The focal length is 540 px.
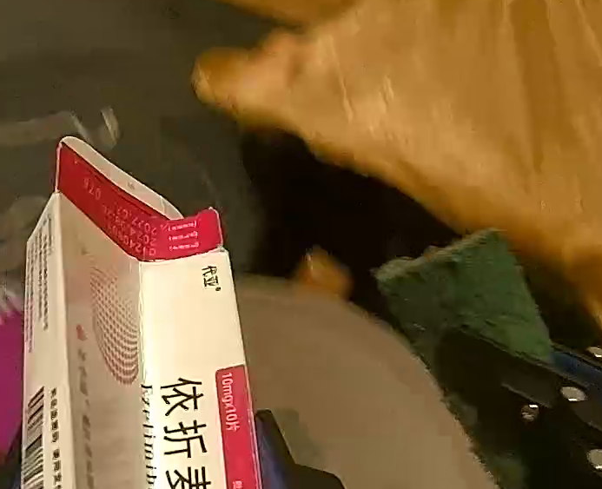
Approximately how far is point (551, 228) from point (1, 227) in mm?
397

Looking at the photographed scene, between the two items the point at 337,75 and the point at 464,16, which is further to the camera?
the point at 464,16

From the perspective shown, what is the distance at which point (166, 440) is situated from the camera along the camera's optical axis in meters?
0.10

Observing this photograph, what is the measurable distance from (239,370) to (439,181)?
0.30 m

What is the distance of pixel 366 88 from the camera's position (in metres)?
0.49

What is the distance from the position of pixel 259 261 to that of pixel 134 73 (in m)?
0.33

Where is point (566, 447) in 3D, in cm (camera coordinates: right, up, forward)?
(7.0, -4.7, 11.6)

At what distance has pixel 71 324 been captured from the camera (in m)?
0.10

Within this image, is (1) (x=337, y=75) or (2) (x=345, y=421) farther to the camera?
(1) (x=337, y=75)

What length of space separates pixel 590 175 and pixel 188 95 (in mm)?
470

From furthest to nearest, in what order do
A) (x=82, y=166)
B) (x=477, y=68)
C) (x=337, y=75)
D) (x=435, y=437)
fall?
(x=477, y=68) > (x=337, y=75) > (x=435, y=437) > (x=82, y=166)

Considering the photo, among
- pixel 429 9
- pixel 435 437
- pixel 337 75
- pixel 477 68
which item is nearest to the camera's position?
pixel 435 437

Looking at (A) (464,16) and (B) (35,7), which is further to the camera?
(B) (35,7)

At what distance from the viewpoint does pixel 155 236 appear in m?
0.13

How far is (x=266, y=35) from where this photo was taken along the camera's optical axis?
0.94 metres

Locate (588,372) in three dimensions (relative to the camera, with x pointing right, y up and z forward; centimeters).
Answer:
(8.6, -3.3, 13.5)

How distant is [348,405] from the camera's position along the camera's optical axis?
1.132 ft

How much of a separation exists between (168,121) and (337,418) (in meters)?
0.35

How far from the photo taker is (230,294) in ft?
0.42

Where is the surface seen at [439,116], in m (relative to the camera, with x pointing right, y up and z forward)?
(0.146, 0.130, 0.526)

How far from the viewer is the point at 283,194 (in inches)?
20.48

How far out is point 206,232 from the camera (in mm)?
141

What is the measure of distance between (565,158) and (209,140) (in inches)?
15.10
